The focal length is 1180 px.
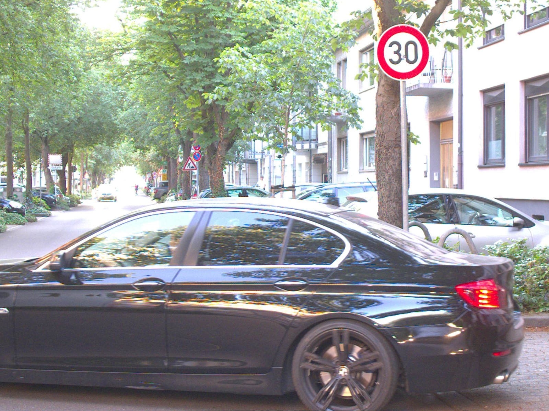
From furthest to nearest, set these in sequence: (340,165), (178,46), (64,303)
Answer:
(340,165)
(178,46)
(64,303)

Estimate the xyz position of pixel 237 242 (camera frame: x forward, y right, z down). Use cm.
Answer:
(814, -26, 25)

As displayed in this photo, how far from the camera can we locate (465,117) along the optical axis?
3204cm

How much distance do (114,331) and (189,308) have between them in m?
0.62

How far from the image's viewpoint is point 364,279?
7.59 meters

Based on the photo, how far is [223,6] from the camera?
3538cm

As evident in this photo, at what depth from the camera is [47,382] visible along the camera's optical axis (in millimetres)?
8044

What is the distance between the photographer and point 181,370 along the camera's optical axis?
786 centimetres

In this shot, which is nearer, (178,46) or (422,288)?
(422,288)

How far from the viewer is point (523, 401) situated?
8313 millimetres

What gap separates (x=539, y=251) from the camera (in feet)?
45.8

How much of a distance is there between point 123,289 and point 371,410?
6.04 ft

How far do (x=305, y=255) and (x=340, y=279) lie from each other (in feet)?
0.95

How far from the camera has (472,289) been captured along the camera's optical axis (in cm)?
740

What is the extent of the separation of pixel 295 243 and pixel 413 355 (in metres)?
1.05

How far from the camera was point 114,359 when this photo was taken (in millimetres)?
7873

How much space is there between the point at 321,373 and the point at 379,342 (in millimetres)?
424

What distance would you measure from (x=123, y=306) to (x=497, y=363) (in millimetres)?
2494

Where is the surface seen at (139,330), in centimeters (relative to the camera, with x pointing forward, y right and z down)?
(789, -90, 84)

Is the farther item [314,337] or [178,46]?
[178,46]

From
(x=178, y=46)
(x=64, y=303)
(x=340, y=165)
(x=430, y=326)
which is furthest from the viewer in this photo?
(x=340, y=165)

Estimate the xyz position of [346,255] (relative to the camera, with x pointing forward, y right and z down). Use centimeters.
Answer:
(778, 47, 33)
